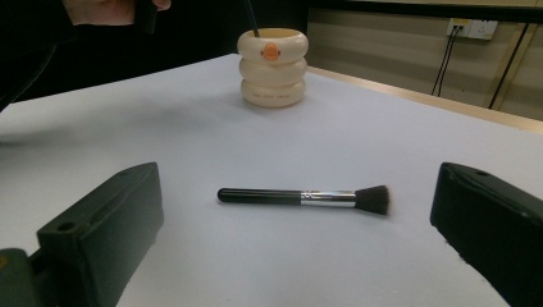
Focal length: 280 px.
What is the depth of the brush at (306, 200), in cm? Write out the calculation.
Actual size ≈ 14.2 cm
Opposite edges: (220, 200), (388, 200)
Size in the image = 388 - 220 = 168 px
Depth = focal length · actual size / size in the image = 280 · 14.2 / 168 = 23.7 cm
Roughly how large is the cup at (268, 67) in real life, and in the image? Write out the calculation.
Actual size ≈ 9.7 cm
Opposite edges: (240, 67), (306, 67)
Size in the image = 306 - 240 = 66 px
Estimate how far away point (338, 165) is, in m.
0.292
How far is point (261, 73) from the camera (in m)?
0.386
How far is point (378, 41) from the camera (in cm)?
144.8
